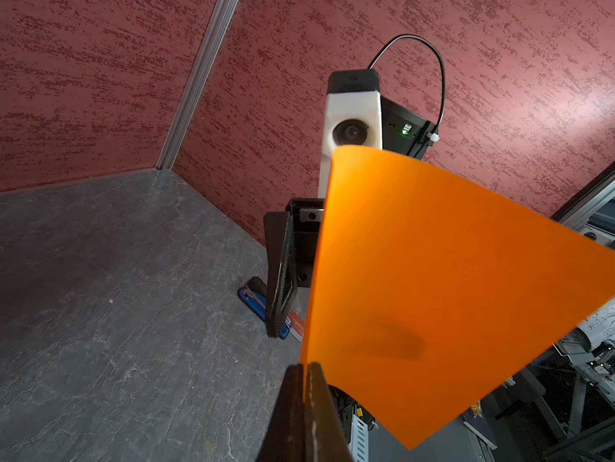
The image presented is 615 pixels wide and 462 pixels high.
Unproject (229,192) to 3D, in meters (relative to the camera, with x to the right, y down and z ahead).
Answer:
(-0.264, -0.121, 0.870)

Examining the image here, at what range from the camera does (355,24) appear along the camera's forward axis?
25.67 inches

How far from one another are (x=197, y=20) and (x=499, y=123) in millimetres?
802

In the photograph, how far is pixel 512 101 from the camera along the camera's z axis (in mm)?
630

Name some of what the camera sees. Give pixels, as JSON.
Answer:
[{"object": "sheet", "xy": [436, 287]}]

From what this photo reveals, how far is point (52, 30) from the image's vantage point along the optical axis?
0.415 meters

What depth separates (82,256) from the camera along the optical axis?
1.573 feet

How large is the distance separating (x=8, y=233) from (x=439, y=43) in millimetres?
953

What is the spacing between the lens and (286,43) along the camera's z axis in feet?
2.288

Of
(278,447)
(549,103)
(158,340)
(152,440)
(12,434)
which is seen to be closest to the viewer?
(278,447)

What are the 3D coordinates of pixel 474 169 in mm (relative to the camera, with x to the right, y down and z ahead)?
(444, -154, 692)

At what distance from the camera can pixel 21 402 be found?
0.308 m

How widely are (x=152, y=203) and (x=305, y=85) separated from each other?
0.518m

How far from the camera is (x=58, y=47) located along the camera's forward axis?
1.429 feet

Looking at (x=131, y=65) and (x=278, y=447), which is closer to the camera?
(x=278, y=447)

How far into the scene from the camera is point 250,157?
81.6cm

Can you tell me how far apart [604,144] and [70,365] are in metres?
1.129

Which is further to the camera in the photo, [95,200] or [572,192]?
[572,192]
